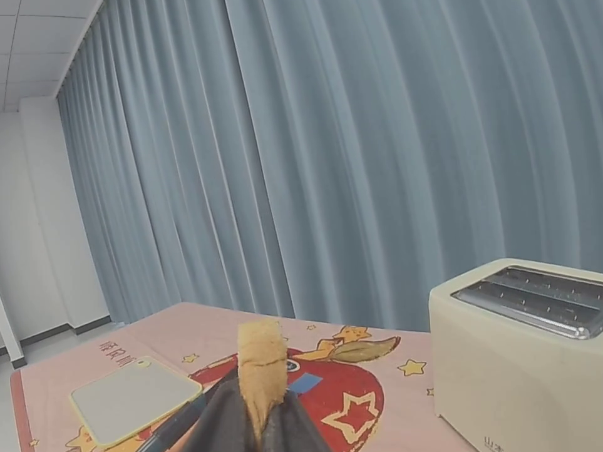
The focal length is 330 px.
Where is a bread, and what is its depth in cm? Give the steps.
Location: (262, 362)
Opposite edges: (238, 380), (287, 380)
Span in the image = 287 - 238 = 49 px
True span: about 1.3 cm
Depth = focal length * true span / span in the image = 330 * 1.3 / 49 = 8.8 cm
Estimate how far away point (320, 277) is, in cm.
128.6
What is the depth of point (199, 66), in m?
1.452
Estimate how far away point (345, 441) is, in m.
0.323
